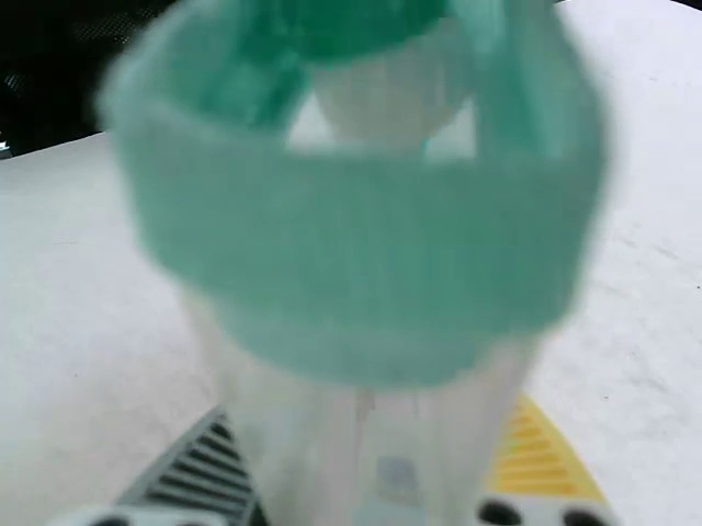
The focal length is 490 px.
Query: Along the viewing direction, how far away is the spot at (121, 37)?
Result: 50.8 cm.
Query: Quick sanity check: the spot at (661, 148) more than 60 cm out from the camera? Write 1 for yes and 0 for no.
Result: 0
Query: How far is the spot at (188, 355) from the spot at (661, 148)?
Result: 38.3 cm.
Query: Tell me how far into the scene the spot at (113, 263) sits, measured from the camera.
Result: 33.8 cm.
